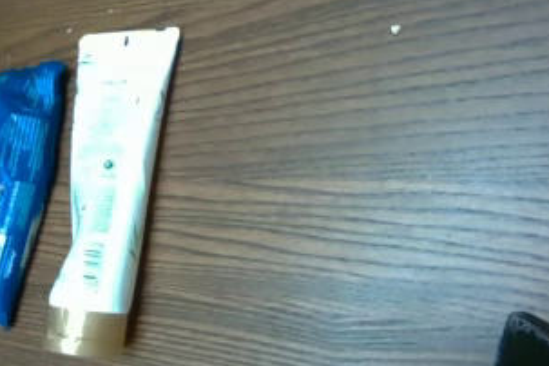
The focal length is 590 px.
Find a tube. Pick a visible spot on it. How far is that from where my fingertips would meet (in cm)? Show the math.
Where the fingertips would meet: at (206, 343), depth ~ 9.5 cm
Tube: at (127, 58), depth ~ 40.2 cm
Ahead = object depth - fingertip depth = 40.2 - 9.5 = 30.7 cm
Right of the fingertips ~ -5.5 cm
Down from the fingertips ~ -8.2 cm
Straight-line distance = sqrt(ahead**2 + right**2 + down**2) = sqrt(30.7**2 + (-5.5)**2 + (-8.2)**2) = 32.2 cm
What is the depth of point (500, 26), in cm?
31.8
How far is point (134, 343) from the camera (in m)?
0.363
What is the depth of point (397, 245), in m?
0.313
